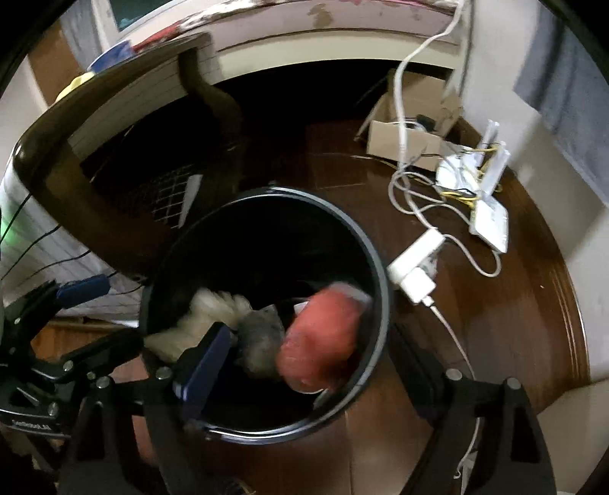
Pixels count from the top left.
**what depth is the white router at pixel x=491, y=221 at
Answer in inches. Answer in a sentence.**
From where the picture was taken, the white router at pixel x=491, y=221 is about 16.0 inches away.

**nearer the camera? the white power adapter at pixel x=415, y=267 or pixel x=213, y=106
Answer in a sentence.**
Between the white power adapter at pixel x=415, y=267 and pixel x=213, y=106, the one closer to the camera is the white power adapter at pixel x=415, y=267.

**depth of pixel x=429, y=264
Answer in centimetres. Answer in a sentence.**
Looking through the camera, pixel x=429, y=264 is about 38.4 centimetres away.

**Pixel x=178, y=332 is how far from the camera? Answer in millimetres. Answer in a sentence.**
Pixel x=178, y=332 lies at roughly 212 millimetres from the camera.

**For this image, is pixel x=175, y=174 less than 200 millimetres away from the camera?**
no

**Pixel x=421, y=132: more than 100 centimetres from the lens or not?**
no

